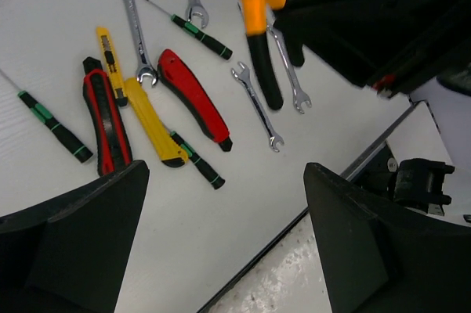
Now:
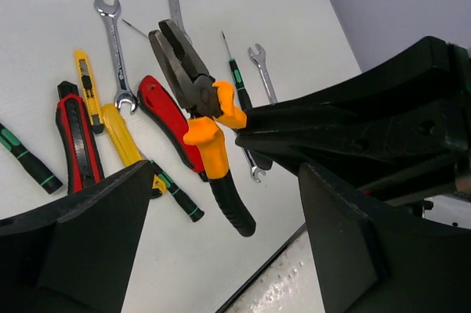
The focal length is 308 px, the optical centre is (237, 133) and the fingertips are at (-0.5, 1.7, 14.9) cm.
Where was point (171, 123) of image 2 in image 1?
[190, 94]
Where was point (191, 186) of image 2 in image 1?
[212, 156]
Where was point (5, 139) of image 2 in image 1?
[39, 113]
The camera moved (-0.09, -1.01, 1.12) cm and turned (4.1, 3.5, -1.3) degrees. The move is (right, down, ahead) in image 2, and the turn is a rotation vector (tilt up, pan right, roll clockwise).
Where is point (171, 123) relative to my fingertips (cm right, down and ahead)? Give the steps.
In image 1: (190, 94)
Lens distortion: small
With the camera's turn undone = (190, 94) rotated by (-4.1, -3.5, 1.3) degrees = (172, 115)
Parallax in y = 115 − 123 = -8 px, too small to triangulate
Estimated depth ≈ 38.7 cm
Right of the camera = (x − centre x) × depth ÷ focal length = (171 − 237) × 38.7 ÷ 308 = -8.3 cm
Down from the camera = (y − centre y) × depth ÷ focal length = (123 − 133) × 38.7 ÷ 308 = -1.3 cm
Offset = (right, down, depth) − fingertips = (-8.3, -1.3, 38.7) − (-0.5, 1.7, 14.9) = (-7.8, -3.0, 23.8) cm
Between the fingers? no
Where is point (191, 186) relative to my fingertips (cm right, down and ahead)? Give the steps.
In image 1: (212, 156)
Lens distortion: small
With the camera's turn undone = (212, 156) rotated by (-4.1, -3.5, 1.3) degrees = (192, 178)
Parallax in y = 178 − 186 = -8 px, too small to triangulate
Estimated depth ≈ 40.7 cm
Right of the camera = (x − centre x) × depth ÷ focal length = (191 − 237) × 40.7 ÷ 308 = -6.1 cm
Down from the camera = (y − centre y) × depth ÷ focal length = (186 − 133) × 40.7 ÷ 308 = 7.0 cm
Offset = (right, down, depth) − fingertips = (-6.1, 7.0, 40.7) − (-0.5, 1.7, 14.9) = (-5.6, 5.3, 25.8) cm
Between the fingers? no
